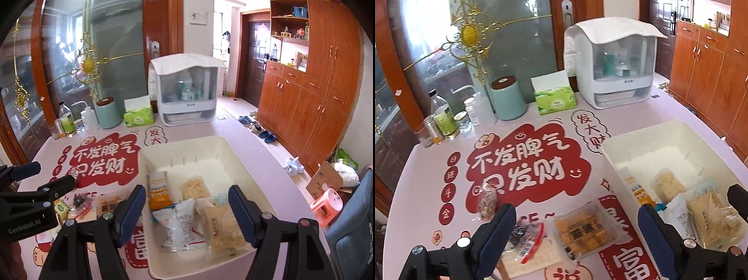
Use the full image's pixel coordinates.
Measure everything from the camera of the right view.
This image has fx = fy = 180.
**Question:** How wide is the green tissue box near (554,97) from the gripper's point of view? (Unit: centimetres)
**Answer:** about 12.4 cm

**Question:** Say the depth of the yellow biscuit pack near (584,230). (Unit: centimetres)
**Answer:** about 27.5 cm

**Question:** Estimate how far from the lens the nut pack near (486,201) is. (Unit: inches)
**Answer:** about 13.4 in

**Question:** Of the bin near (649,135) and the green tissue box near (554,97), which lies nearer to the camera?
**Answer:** the bin

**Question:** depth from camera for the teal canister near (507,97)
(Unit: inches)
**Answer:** about 20.7 in

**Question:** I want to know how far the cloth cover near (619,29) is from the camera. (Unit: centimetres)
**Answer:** about 40.2 cm

